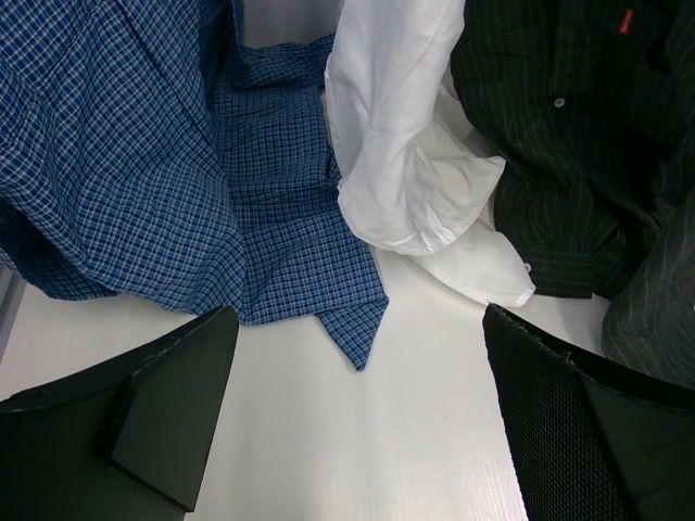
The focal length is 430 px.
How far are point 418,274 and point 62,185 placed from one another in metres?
0.334

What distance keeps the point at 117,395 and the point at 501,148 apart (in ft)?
1.698

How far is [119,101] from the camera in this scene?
32.8cm

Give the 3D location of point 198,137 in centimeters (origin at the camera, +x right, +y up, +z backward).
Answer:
(-14.8, 11.9, -40.4)

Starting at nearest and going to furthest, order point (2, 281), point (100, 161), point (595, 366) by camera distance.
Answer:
point (595, 366) → point (100, 161) → point (2, 281)

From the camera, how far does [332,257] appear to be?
43.9cm

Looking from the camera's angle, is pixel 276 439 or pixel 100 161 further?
pixel 276 439

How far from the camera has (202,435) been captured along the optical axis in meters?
0.119

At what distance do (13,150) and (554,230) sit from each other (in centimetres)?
49.0

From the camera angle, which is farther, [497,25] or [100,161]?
[497,25]

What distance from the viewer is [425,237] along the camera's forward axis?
395 mm

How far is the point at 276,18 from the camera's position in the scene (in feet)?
2.054

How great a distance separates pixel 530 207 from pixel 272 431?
37.1cm

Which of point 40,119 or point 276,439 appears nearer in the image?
point 40,119

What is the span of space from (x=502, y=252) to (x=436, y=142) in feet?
0.492

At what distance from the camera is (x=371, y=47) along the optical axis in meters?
0.249

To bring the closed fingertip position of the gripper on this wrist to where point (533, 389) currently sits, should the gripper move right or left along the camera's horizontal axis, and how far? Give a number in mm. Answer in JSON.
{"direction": "right", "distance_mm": 44}

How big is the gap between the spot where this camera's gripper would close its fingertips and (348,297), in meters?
0.281

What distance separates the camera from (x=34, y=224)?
0.913 ft

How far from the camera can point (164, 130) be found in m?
0.368

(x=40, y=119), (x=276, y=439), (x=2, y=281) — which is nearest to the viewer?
(x=40, y=119)

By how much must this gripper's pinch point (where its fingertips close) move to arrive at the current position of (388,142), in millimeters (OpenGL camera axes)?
(21, 92, -110)

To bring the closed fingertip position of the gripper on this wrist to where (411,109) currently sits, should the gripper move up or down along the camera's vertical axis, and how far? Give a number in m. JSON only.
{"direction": "up", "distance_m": 0.107}

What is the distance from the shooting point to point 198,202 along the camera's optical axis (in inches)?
15.12

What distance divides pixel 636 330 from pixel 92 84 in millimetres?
512

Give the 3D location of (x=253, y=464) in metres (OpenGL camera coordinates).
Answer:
(-0.084, -0.171, -0.355)

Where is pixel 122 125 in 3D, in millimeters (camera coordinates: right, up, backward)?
(-184, 108, -335)
